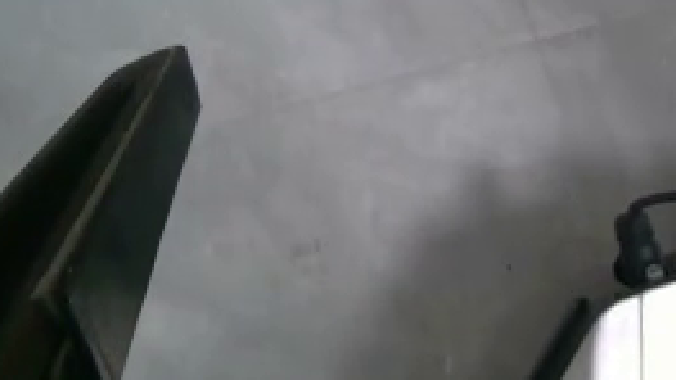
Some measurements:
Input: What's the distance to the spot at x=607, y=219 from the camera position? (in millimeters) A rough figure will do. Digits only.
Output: 732
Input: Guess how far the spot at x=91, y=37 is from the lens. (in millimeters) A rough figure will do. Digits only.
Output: 794
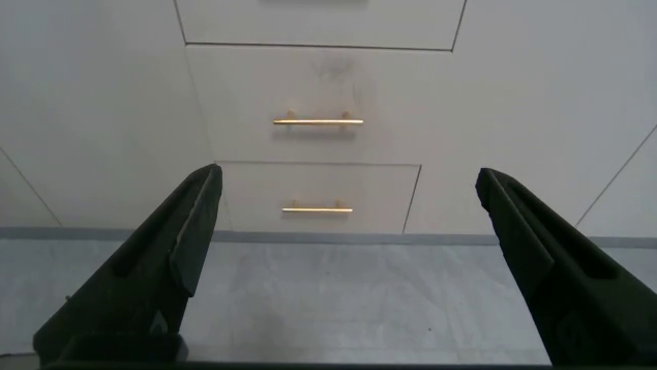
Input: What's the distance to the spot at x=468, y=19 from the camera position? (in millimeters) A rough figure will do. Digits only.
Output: 479
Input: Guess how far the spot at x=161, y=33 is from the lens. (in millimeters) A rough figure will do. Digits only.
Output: 479
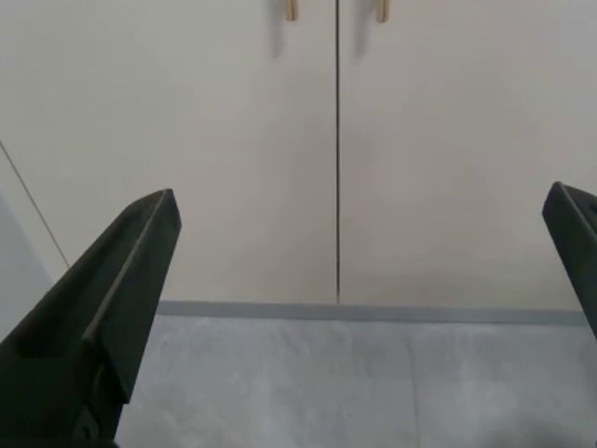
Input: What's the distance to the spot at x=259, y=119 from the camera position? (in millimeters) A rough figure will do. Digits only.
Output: 538
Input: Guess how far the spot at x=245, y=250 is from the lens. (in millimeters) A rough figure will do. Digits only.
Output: 680
